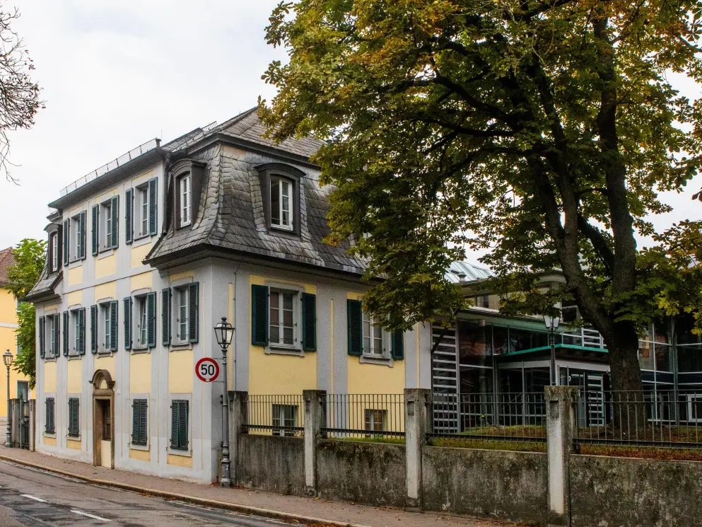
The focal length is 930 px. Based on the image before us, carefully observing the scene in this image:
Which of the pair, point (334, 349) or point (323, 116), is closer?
point (323, 116)

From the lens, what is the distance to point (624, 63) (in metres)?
19.1

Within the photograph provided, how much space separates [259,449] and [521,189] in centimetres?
834

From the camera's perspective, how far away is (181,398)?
2430 cm

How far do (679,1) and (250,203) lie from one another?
13046mm

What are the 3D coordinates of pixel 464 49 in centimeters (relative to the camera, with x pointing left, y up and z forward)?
(-199, 373, 1630)

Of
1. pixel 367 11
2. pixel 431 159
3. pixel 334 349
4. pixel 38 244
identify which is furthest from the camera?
pixel 38 244

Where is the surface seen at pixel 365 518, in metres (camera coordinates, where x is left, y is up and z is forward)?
(-0.24, -4.39, 16.01)

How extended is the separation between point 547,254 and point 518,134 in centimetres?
430

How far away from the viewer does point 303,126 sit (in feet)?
57.1

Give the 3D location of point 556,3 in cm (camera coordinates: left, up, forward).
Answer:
(-338, 427, 1539)

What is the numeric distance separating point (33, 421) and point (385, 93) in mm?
24308

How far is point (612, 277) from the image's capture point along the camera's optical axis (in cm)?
1862

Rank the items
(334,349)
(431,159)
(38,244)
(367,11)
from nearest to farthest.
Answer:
(367,11)
(431,159)
(334,349)
(38,244)

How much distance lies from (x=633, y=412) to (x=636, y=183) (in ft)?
25.6

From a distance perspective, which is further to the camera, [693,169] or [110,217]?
[110,217]

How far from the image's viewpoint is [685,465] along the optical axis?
42.0 feet

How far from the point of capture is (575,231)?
18306 mm

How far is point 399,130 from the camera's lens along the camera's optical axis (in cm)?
1790

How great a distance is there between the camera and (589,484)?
45.8 ft

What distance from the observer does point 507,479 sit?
596 inches

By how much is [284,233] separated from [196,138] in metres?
4.05
